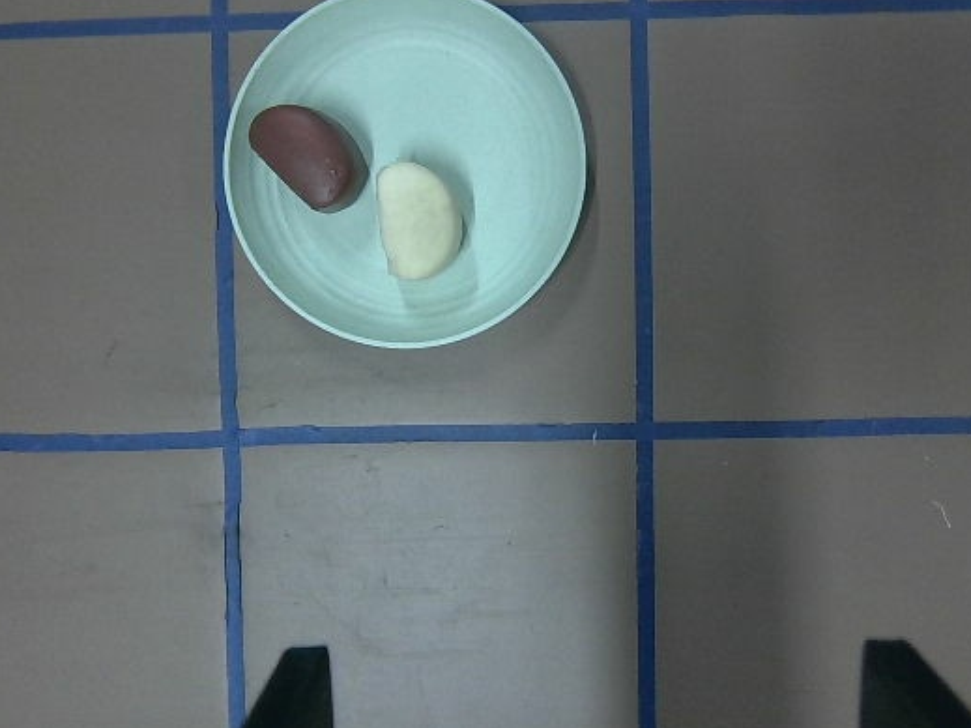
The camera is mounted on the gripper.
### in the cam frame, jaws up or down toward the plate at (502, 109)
up

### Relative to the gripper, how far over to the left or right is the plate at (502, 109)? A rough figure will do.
25 mm to the left

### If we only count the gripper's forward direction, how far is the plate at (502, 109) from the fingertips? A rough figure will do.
353 mm

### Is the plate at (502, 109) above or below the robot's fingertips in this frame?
above

